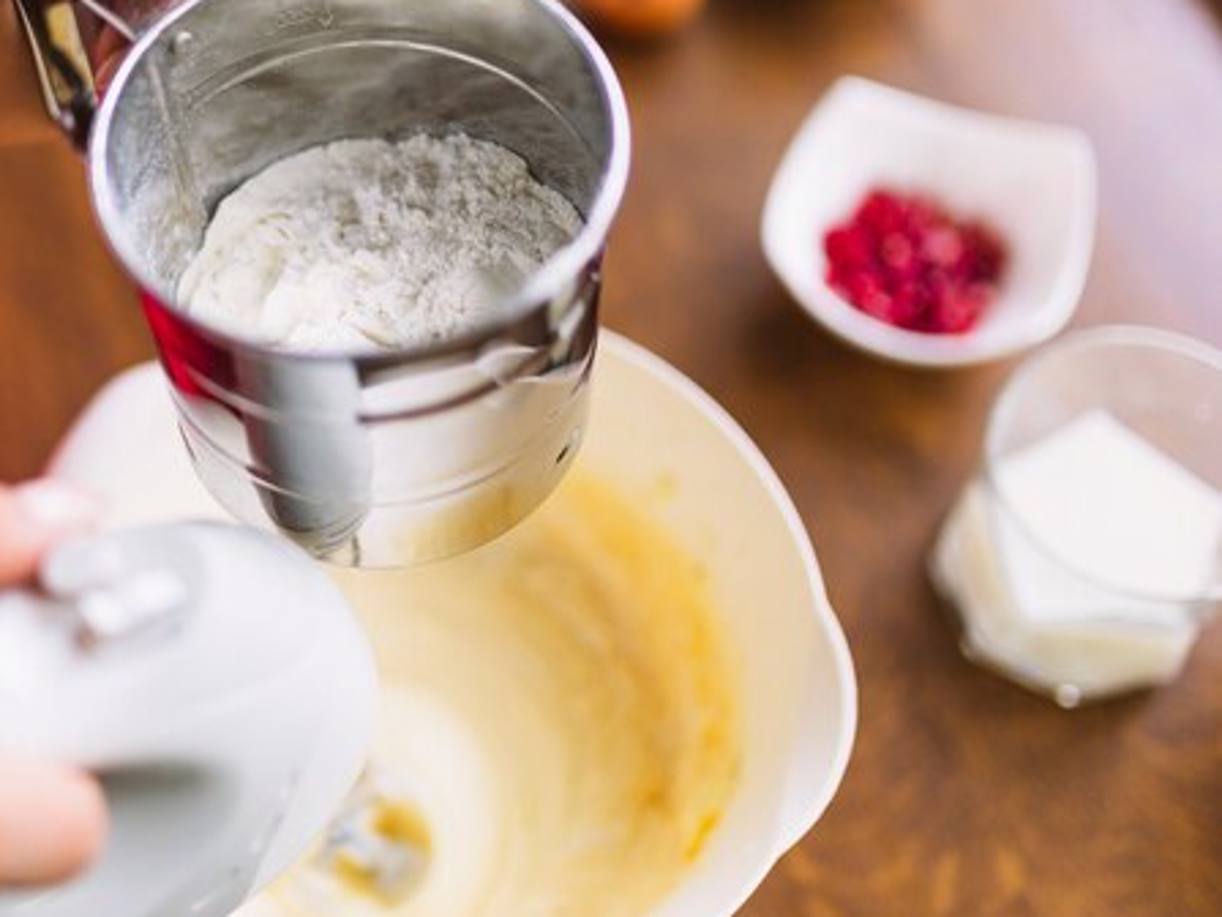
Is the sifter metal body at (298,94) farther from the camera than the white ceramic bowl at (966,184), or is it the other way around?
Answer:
the white ceramic bowl
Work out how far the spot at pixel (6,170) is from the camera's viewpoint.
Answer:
roughly 74.2cm
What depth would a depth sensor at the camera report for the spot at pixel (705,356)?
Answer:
roughly 69.7cm
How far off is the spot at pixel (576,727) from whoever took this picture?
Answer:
roughly 64.0cm
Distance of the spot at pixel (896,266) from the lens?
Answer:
roughly 70.2cm
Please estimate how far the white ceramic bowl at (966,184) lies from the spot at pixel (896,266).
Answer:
roughly 3.8cm
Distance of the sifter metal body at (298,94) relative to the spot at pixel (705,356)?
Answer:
roughly 21.5cm
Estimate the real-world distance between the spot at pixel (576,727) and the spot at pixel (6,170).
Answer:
roughly 26.3cm
